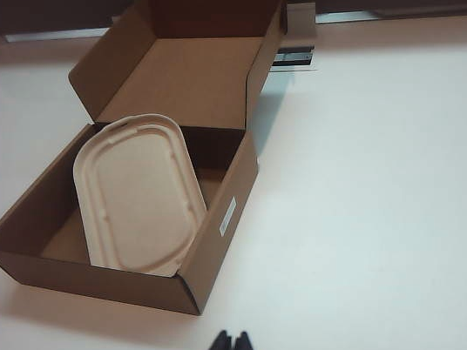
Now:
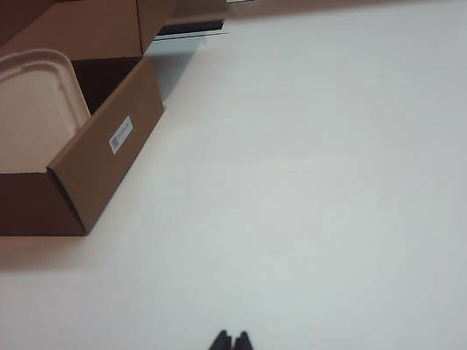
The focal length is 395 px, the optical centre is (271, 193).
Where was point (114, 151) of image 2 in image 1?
[222, 234]
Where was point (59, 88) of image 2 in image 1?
[171, 156]
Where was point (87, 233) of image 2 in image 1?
[200, 314]
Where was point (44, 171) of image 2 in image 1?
[172, 274]
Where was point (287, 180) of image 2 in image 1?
[378, 279]
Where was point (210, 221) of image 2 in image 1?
[306, 318]
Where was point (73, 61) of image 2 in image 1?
[183, 127]
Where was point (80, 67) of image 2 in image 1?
[188, 132]
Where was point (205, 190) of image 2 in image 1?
[300, 278]
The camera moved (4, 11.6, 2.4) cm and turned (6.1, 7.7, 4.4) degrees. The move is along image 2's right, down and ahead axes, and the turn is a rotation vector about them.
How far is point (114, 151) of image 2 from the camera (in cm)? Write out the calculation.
Same point in image 1: (222, 234)
Lens distortion: small
Without the rotation = (222, 234) rotated by (-6.1, -7.7, -4.4) degrees = (171, 285)
Disparity in y = 285 - 151 = 134 px
Pixels from centre = 285 - 193 = 92 px
Depth = (focal length · move down - pixels from centre · move ahead) / disparity = (395 · 11.6 - 92 · 2.4) / 134 = (4582 - 220.8) / 134 = 4361.2 / 134 = 32.5 cm
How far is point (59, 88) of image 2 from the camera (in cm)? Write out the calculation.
Same point in image 1: (171, 156)
Lens distortion: small
Without the rotation = (171, 156) rotated by (-6.1, -7.7, -4.4) degrees = (112, 208)
Disparity in y = 208 - 88 = 120 px
Pixels from centre = 208 - 193 = 15 px
Depth = (focal length · move down - pixels from centre · move ahead) / disparity = (395 · 11.6 - 15 · 2.4) / 120 = (4582 - 36) / 120 = 4546 / 120 = 37.9 cm
